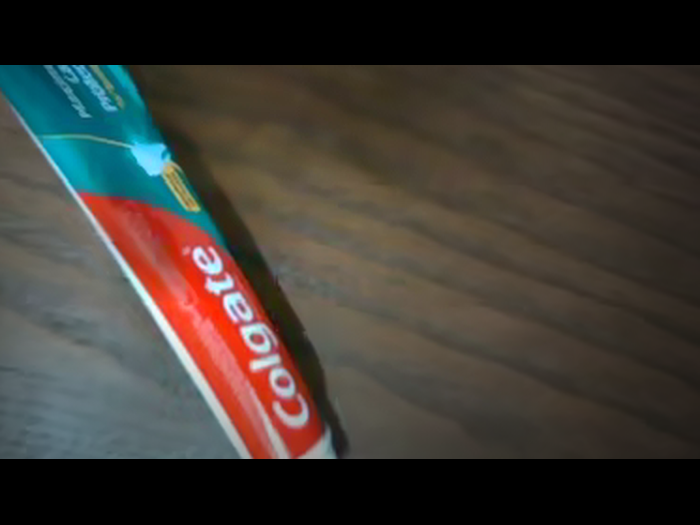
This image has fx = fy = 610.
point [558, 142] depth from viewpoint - 7 inches
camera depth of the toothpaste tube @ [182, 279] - 5 inches
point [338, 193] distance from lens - 6 inches
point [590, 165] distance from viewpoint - 7 inches
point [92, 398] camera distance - 6 inches
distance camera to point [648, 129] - 7 inches
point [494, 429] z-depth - 7 inches
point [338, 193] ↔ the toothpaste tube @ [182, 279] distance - 2 inches
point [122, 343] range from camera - 6 inches
